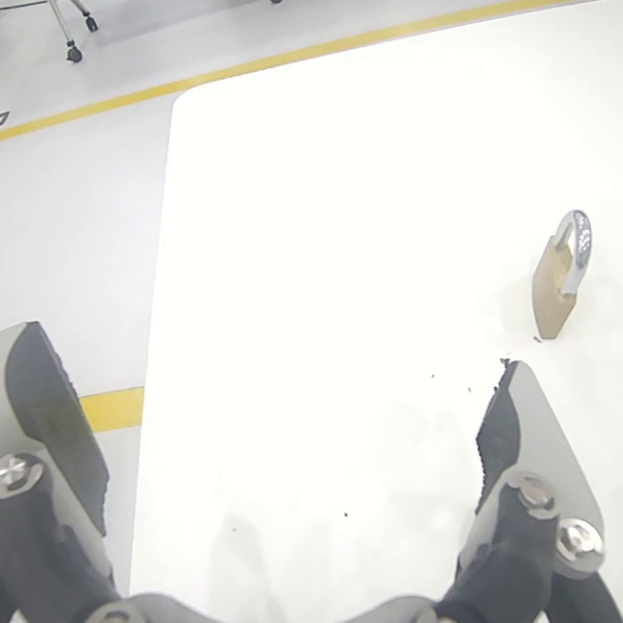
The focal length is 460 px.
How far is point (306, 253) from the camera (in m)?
0.315
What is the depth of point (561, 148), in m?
0.318
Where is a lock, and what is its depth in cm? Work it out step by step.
Location: (559, 285)
Endpoints: (539, 337), (579, 210)
Size in the image = √((579 - 539)² + (337 - 210)²) = 133 px
Real size ≈ 6.8 cm
Depth = focal length · real size / size in the image = 460 · 6.8 / 133 = 23.5 cm
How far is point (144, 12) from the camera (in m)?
2.471
